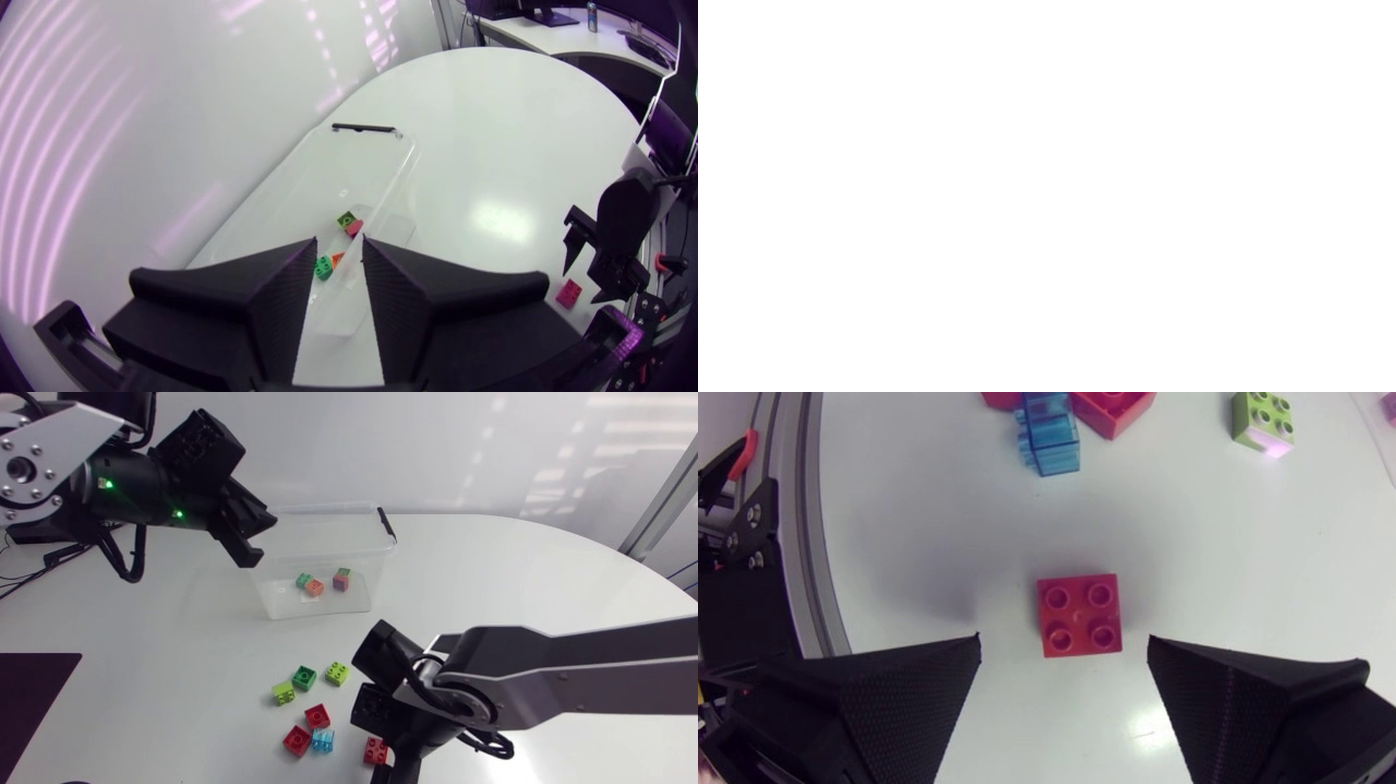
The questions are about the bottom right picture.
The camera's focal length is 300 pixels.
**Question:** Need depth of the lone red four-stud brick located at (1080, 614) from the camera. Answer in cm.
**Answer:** Its depth is about 11.5 cm.

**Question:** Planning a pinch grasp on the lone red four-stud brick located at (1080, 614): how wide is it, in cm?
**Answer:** Just about 3.2 cm.

